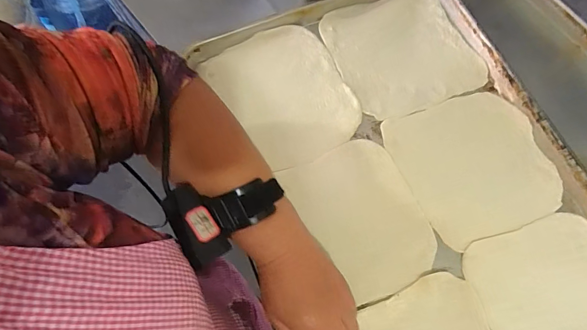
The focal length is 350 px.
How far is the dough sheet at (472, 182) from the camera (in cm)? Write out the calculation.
Opposite edges: (440, 103), (511, 231)
Real size: about 18.8 cm
Size in the image = sqrt((511 - 440)^2 + (231 - 103)^2) = 146 px
Depth = focal length * real size / size in the image = 350 * 18.8 / 146 = 45.1 cm
